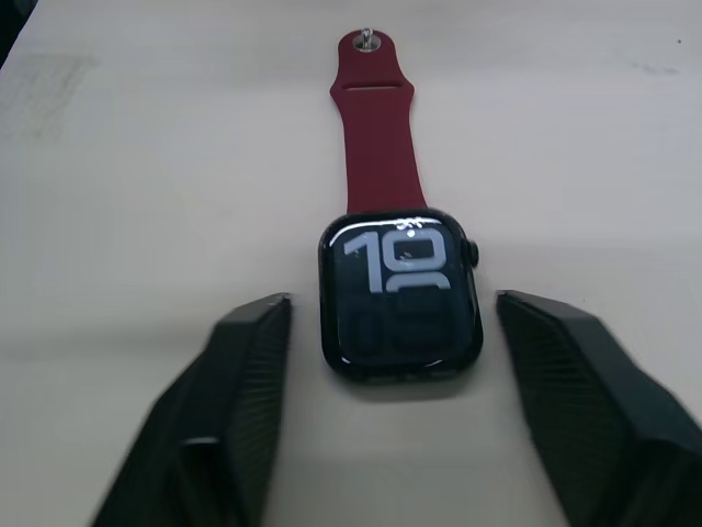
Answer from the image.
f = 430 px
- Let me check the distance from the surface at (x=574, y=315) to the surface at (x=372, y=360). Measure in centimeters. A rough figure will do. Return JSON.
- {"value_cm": 4}
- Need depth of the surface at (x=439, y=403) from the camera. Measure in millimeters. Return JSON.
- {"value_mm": 92}
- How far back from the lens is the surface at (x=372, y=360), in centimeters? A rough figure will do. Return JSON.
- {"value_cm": 9}
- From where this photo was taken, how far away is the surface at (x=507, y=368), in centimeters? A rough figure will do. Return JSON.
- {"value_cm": 9}
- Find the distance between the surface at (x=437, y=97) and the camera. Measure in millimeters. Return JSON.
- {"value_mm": 138}
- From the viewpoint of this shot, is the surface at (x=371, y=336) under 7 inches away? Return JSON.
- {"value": true}
